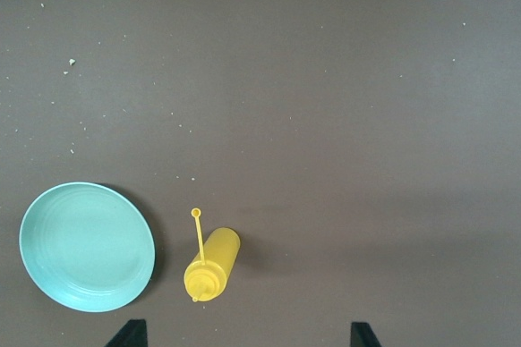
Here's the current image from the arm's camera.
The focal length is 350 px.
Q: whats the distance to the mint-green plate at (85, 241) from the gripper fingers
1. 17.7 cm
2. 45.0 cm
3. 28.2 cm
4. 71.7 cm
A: 2
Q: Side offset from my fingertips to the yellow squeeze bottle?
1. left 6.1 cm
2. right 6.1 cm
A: 1
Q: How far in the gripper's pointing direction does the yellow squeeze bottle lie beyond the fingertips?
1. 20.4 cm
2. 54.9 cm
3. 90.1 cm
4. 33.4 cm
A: 1
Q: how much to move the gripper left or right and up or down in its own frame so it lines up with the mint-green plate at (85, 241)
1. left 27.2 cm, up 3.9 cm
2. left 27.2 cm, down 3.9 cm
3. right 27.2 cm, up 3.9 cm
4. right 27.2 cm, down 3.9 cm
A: 2
